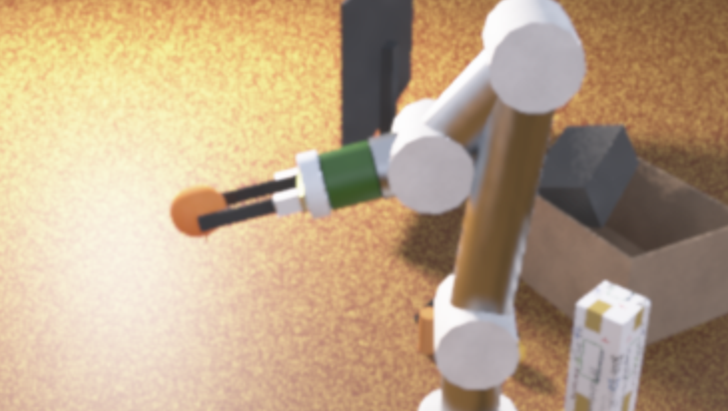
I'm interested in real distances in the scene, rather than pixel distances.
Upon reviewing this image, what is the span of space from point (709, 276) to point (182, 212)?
841 millimetres

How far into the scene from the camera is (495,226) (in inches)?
42.33

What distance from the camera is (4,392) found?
1357 mm

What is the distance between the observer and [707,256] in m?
1.429

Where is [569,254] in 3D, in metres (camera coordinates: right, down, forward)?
(0.328, 0.078, 1.473)

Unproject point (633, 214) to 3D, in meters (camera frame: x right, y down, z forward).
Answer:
(0.498, 0.017, 1.695)

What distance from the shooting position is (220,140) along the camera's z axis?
2.116 meters

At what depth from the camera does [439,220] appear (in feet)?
5.889

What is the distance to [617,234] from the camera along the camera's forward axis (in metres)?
1.744

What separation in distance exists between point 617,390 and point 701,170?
0.941 metres

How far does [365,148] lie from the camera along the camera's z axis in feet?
3.654

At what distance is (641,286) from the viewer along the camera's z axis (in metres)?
1.379

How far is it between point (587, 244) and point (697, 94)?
1175mm

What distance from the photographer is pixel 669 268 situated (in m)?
1.394

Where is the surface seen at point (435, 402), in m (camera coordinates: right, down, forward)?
(0.099, 0.264, 1.280)
